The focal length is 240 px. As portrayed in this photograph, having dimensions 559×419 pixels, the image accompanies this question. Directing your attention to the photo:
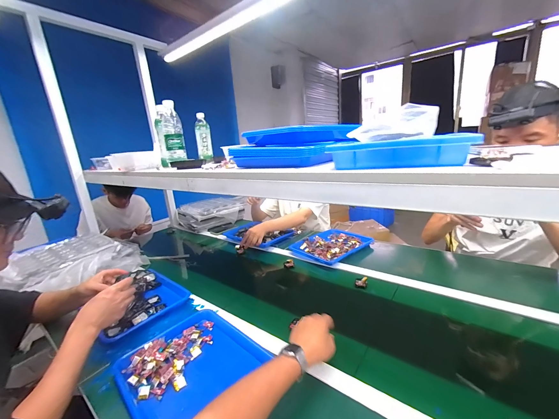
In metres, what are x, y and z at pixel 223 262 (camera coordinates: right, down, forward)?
(-0.333, 0.316, 1.451)

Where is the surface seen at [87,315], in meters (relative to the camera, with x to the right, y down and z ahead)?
(-0.422, 0.234, 0.537)

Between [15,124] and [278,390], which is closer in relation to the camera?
[278,390]

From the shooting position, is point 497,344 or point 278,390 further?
point 497,344

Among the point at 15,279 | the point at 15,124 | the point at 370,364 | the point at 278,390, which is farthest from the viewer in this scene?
the point at 15,124

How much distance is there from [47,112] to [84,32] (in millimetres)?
506

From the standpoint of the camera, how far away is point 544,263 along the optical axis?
83.3 centimetres

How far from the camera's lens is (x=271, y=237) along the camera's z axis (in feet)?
3.702

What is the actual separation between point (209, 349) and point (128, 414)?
17.8 cm

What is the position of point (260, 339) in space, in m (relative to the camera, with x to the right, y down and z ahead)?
(-0.057, 0.380, 0.714)

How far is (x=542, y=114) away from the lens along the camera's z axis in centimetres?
65.9

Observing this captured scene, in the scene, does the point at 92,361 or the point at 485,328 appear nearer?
the point at 92,361

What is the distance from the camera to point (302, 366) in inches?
16.74

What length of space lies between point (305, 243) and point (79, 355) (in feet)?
2.600

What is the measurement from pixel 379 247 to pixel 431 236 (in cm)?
20.6

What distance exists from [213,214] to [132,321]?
0.782m

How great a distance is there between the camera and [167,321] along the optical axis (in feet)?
2.251

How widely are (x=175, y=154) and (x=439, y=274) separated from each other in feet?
3.538

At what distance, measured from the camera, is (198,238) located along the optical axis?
144.8cm

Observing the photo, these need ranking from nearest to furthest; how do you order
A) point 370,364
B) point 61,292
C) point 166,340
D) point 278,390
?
point 278,390
point 370,364
point 166,340
point 61,292

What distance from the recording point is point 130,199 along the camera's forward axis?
1.652 metres

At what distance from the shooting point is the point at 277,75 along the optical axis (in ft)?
8.472

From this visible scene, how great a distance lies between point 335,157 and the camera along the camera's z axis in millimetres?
423
